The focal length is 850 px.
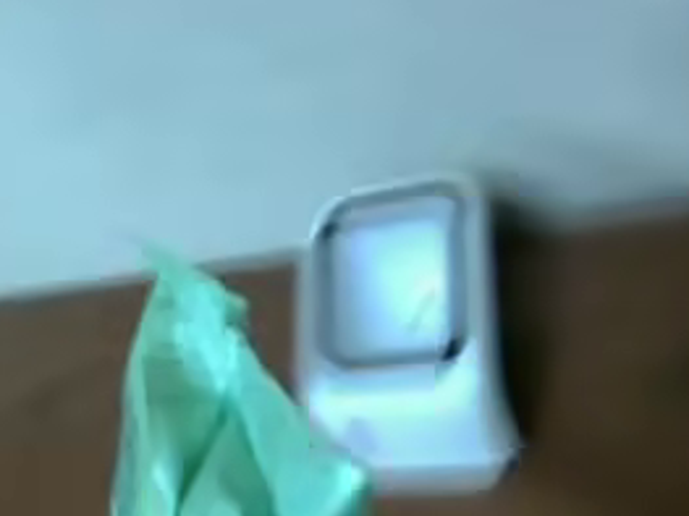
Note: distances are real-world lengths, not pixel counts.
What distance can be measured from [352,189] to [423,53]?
0.10m

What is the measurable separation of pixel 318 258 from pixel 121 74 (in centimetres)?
13.9

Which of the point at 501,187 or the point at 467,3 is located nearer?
the point at 467,3

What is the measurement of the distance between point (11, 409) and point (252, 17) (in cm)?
32.9

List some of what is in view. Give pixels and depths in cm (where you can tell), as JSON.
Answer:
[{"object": "scanner", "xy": [404, 333], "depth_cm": 37.4}, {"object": "pack", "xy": [226, 514]}]

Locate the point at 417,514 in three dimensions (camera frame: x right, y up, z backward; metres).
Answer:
(0.034, -0.123, -0.402)

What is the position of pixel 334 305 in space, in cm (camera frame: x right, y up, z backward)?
(-0.6, -2.2, -39.0)

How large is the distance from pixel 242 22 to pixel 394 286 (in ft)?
0.45

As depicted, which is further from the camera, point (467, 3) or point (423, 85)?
point (423, 85)

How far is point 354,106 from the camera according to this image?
41.9cm

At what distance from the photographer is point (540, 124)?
411mm

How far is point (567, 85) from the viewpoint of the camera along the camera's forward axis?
1.283 feet

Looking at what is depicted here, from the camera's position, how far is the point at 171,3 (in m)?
0.39

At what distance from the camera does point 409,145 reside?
43.4 centimetres

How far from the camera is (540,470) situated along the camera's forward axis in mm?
395

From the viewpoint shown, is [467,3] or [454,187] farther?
[454,187]

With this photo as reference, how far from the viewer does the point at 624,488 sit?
1.232 ft

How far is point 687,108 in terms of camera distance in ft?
1.28
